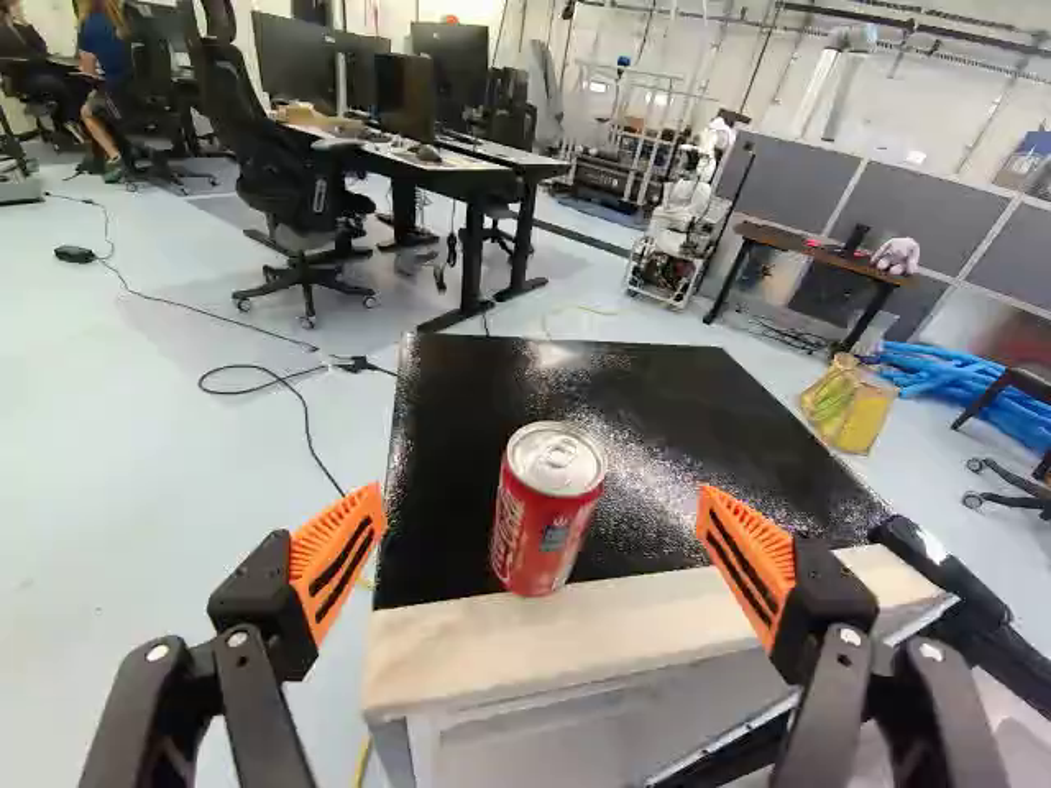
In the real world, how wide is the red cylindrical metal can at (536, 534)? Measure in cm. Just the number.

5.3

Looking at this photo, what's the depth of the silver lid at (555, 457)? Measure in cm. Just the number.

21.3

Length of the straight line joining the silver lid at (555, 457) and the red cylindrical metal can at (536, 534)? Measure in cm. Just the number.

4.4

